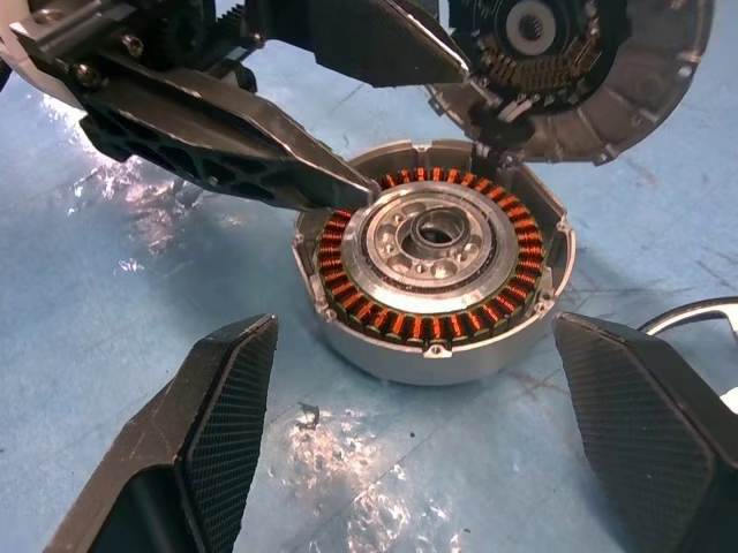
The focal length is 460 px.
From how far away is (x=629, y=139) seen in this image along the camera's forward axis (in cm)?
13.4

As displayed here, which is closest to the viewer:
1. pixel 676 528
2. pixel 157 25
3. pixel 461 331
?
pixel 676 528

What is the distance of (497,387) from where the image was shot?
0.161 m

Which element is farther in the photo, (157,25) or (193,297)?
(193,297)

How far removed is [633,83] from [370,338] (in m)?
0.104

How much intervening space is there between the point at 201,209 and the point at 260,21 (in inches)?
4.18

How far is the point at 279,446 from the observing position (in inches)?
6.03

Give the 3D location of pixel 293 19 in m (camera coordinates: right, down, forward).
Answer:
(-0.021, -0.078, 0.135)

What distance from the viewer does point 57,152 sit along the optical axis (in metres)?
0.251

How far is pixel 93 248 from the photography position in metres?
0.208

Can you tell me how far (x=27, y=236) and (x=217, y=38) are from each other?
0.154 m

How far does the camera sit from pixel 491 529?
137 millimetres

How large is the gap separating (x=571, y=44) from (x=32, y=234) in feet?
0.782

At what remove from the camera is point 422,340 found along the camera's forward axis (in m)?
0.141

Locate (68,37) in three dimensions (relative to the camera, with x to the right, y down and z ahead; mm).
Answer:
(-68, -56, 103)

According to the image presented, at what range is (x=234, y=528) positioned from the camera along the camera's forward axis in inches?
2.99

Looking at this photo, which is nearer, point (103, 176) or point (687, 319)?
point (687, 319)

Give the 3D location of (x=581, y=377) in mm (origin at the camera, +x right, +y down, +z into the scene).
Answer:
(44, 20, 92)

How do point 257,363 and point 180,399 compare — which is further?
point 257,363

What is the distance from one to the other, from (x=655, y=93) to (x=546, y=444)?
0.360 feet

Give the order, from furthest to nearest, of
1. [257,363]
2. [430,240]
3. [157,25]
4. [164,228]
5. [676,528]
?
1. [164,228]
2. [430,240]
3. [157,25]
4. [257,363]
5. [676,528]

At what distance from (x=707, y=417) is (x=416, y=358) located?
0.081 m

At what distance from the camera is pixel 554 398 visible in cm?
15.7
